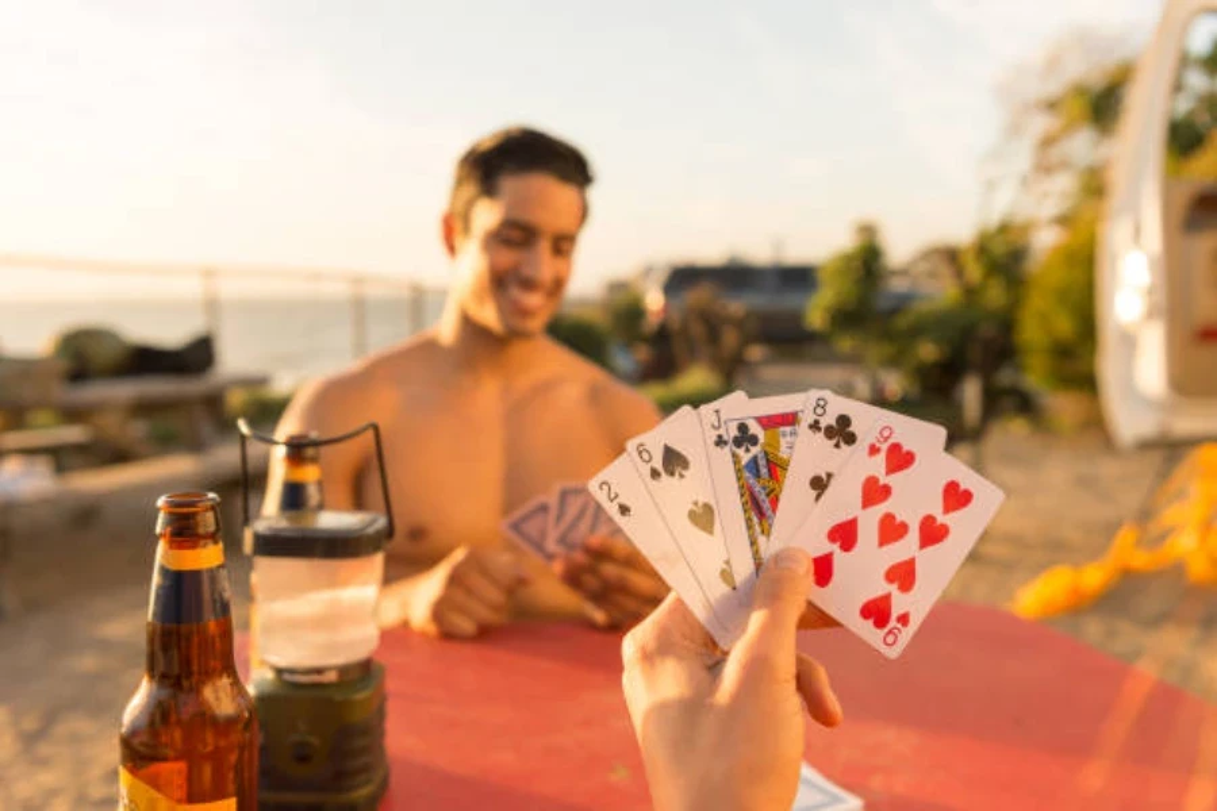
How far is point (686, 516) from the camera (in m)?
0.867
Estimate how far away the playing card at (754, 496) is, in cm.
88.9
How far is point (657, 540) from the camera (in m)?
0.855
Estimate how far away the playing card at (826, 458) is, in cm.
87.4
